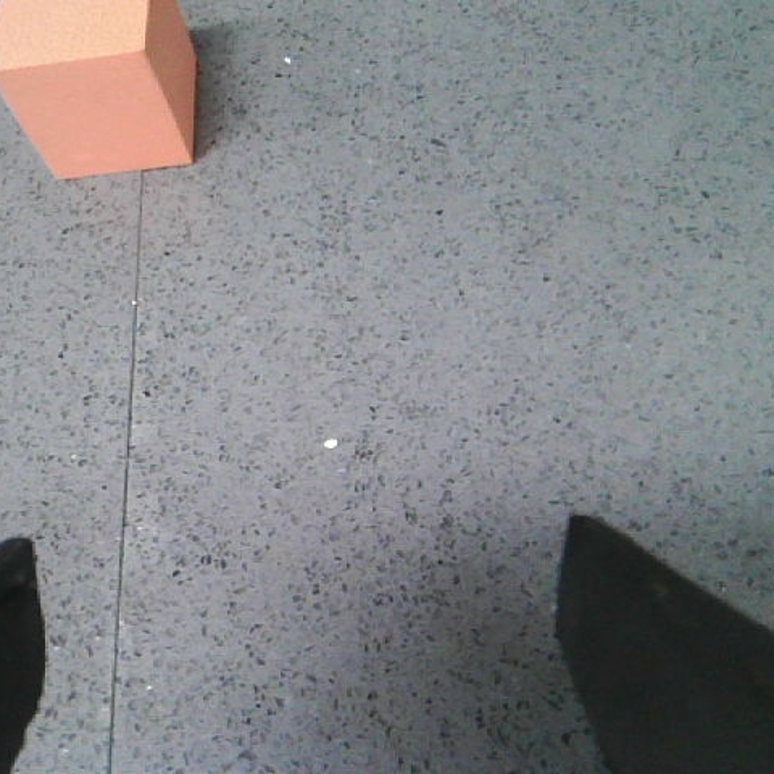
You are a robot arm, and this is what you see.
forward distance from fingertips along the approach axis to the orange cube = 21 centimetres.
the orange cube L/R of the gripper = Left.
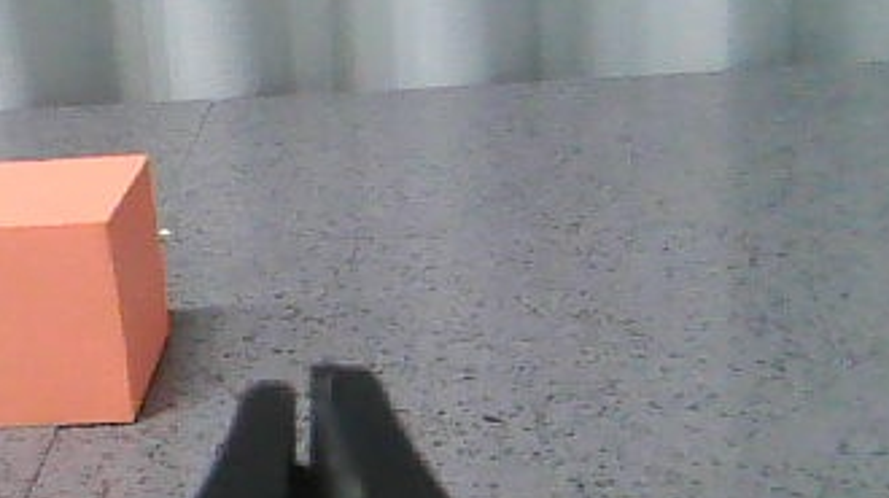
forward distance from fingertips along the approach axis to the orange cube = 24 centimetres.
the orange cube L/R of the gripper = Left.
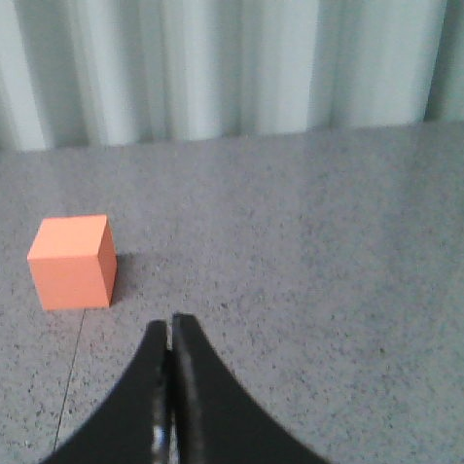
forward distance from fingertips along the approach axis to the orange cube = 26 centimetres.
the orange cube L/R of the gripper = Left.
